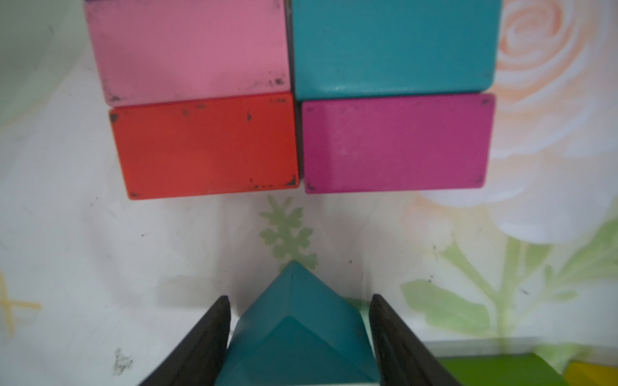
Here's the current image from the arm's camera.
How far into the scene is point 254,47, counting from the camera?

6.8cm

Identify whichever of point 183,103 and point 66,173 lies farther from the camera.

Point 66,173

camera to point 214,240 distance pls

9.5cm

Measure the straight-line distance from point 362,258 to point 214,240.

6.6cm

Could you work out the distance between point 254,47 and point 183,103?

2.9cm

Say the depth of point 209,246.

9.6cm

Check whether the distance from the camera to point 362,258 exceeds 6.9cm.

Yes

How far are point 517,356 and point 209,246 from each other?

15.1cm

